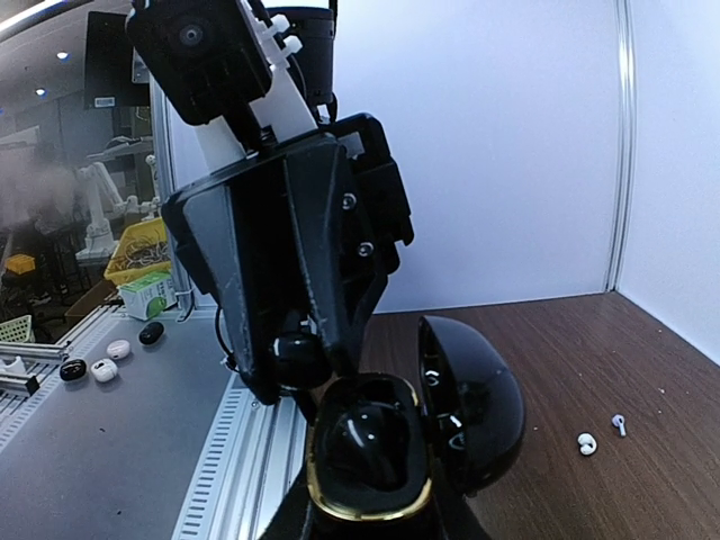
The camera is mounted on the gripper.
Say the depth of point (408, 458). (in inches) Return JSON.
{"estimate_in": 3.0}
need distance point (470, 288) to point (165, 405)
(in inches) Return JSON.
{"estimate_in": 25.3}
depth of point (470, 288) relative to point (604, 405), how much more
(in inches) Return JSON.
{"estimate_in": 15.0}
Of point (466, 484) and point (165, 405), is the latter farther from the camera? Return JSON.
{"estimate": true}
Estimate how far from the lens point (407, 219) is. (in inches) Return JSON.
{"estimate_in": 6.7}
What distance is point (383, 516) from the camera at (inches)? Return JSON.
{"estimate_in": 2.5}
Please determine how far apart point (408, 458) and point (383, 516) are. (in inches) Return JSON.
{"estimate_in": 0.6}
